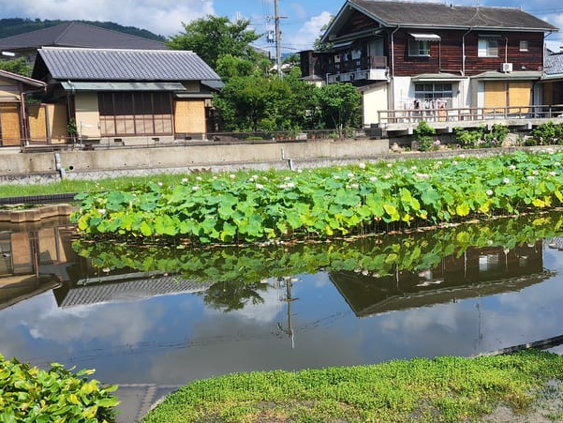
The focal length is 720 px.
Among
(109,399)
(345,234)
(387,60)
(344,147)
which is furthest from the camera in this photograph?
(387,60)

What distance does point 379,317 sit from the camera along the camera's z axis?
935 centimetres

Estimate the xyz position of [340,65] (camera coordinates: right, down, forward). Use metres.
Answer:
(3.38, -8.19, 40.36)

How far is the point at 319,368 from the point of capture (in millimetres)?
7386

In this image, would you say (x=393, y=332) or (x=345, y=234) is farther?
(x=345, y=234)

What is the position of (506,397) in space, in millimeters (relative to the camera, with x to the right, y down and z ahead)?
(1987, 1637, 6119)

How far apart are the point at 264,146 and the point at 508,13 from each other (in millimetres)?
20564

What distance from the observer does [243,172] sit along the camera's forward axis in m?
22.1

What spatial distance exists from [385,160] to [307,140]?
3.72 metres

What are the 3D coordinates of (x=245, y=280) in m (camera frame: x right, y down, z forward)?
(-0.56, 1.13, 11.69)

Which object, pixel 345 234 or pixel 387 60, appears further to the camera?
pixel 387 60

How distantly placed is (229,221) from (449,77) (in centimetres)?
2495

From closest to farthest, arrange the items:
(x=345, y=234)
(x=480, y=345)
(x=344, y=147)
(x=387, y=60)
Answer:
(x=480, y=345), (x=345, y=234), (x=344, y=147), (x=387, y=60)

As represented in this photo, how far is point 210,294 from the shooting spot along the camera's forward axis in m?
11.0

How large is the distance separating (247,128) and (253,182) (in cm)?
1781

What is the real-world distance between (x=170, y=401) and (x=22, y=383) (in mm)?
1325

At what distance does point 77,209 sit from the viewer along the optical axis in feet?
59.3

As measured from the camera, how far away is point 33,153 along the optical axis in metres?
24.5

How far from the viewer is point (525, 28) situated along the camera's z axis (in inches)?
1468

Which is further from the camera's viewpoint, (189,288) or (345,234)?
(345,234)

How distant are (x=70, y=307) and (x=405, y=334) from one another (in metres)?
5.05

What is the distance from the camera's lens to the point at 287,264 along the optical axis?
12.6m

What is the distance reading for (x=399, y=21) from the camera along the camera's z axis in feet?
115
